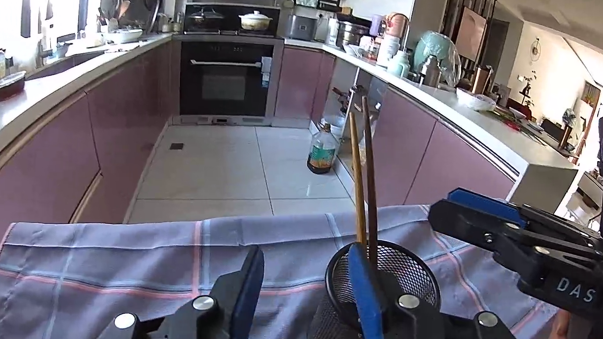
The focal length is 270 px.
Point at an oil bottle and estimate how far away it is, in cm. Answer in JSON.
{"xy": [321, 155], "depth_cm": 180.1}
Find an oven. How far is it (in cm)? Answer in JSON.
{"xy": [226, 82], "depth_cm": 208.2}
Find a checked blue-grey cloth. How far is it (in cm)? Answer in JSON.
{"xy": [105, 276], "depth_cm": 21.5}
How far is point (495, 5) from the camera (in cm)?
273.3
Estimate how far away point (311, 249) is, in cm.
31.6
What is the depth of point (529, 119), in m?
2.06
